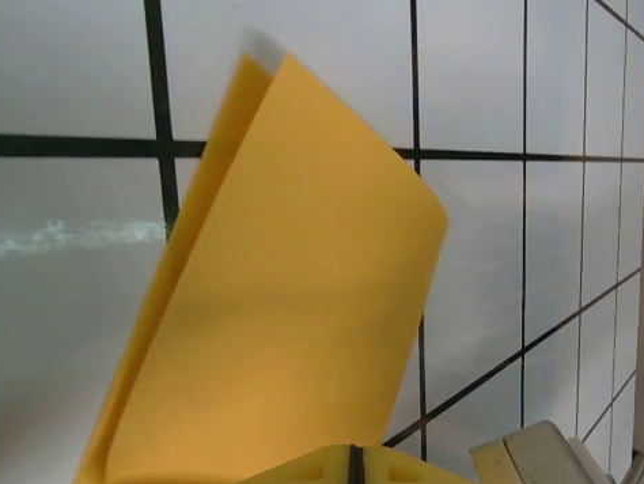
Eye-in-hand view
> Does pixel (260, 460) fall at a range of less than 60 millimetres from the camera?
no
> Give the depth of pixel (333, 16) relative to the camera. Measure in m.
The depth is 0.15 metres.
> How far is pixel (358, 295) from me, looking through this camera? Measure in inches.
7 inches or so.
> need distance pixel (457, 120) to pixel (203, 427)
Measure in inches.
I'd say 6 inches.
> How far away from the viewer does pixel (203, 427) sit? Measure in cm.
The camera is 12 centimetres from pixel (203, 427).
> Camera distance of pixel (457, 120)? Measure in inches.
The depth is 8 inches.
